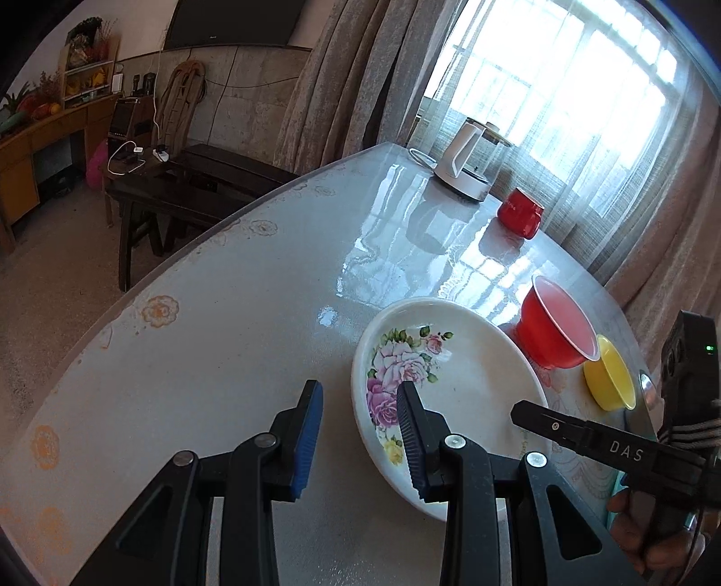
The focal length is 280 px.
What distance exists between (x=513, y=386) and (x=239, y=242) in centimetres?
24.4

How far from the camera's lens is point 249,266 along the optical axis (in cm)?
19.4

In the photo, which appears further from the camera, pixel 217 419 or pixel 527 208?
pixel 527 208

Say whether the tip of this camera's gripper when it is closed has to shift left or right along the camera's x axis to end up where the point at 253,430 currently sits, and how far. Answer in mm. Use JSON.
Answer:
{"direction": "left", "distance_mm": 52}

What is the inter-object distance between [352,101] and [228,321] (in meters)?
0.976

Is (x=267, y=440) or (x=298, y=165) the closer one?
(x=267, y=440)

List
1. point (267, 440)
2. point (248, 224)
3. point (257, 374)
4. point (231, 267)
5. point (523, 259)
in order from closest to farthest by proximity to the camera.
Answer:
point (267, 440) < point (257, 374) < point (231, 267) < point (248, 224) < point (523, 259)

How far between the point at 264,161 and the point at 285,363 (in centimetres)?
133.7

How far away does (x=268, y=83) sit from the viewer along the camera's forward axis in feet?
2.915

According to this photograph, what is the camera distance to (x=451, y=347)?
19.5cm

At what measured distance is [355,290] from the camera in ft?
0.707

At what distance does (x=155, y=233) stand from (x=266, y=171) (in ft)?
2.023

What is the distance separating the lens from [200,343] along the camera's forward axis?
142 millimetres

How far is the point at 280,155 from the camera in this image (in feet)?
3.429

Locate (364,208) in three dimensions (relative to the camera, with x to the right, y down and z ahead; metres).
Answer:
(0.008, -0.128, 0.316)

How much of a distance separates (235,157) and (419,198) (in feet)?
3.657

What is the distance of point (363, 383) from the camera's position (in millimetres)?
129

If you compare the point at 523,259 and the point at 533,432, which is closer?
the point at 533,432

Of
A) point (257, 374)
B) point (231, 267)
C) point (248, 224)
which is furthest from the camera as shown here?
point (248, 224)

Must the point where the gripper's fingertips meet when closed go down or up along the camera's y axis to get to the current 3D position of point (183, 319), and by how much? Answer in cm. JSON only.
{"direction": "up", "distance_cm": 3.2}

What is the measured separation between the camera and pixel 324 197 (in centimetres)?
30.4

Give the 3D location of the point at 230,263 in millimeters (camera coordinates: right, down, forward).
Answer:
(-96, -38, 189)

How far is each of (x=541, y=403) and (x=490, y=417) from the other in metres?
0.044

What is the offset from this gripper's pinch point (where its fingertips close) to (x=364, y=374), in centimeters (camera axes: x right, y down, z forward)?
(0.3, -0.6, 0.3)

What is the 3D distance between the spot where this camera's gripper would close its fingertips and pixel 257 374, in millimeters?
57

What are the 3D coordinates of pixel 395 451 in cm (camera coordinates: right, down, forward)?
(2.0, 7.2, 13.2)

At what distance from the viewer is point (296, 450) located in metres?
0.073
